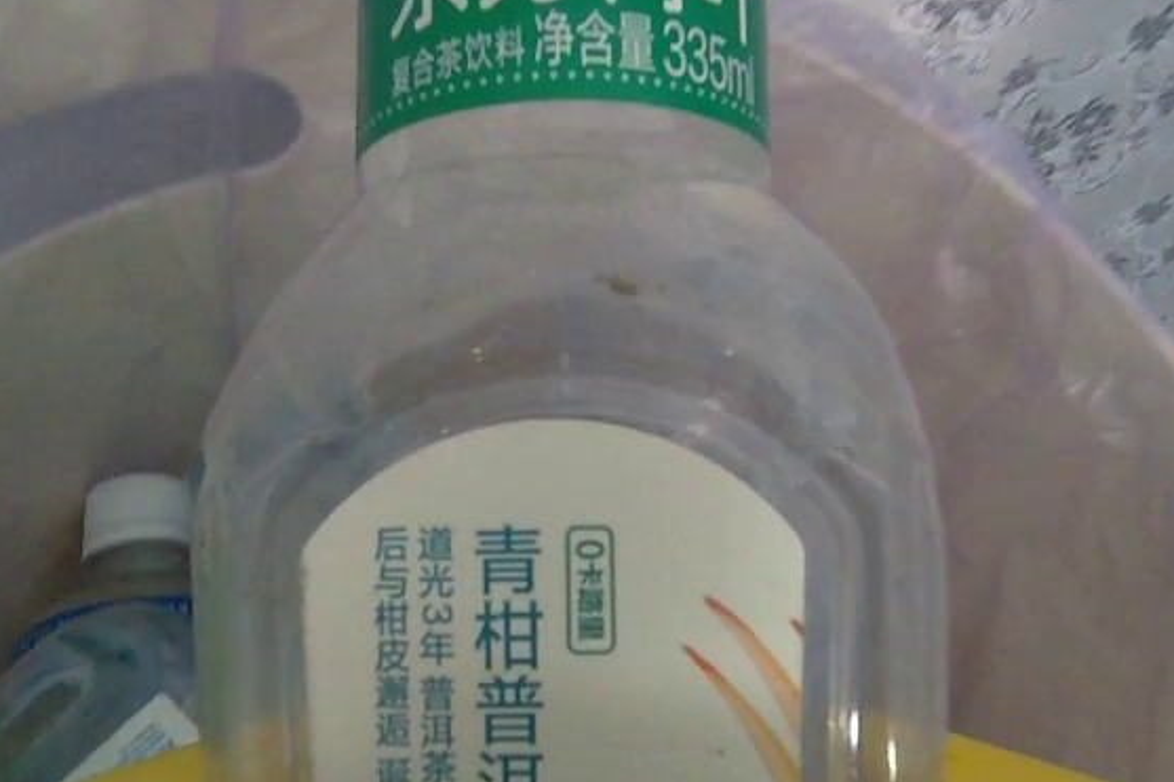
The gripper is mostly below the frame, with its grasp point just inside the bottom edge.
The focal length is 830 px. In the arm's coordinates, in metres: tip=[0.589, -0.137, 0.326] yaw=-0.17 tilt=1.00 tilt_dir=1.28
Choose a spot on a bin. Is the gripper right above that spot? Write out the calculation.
Bin: at (114, 119)
Going straight down, the gripper lands at: (574, 759)
Error right in the picture ≈ -0.089 m
Error up in the picture ≈ 0.125 m
Picture right, in the arm's axes = (cos(yaw), sin(yaw)) = (cos(-0.17), sin(-0.17)) = (0.986, -0.169)
Picture up, in the arm's axes = (-sin(yaw), cos(yaw)) = (0.169, 0.986)
Move = error right · picture right + error up · picture up = -0.089 · (0.986, -0.169) + 0.125 · (0.169, 0.986) = (-0.067, 0.138) m
New position = tip + move = (0.589, -0.137) + (-0.067, 0.138) = (0.522, 0.001) m
Distance to move = √((-0.067)² + 0.138²) = 0.153 m
Lined up (within 0.02 m)? 0.153 ≥ 0.02, so no
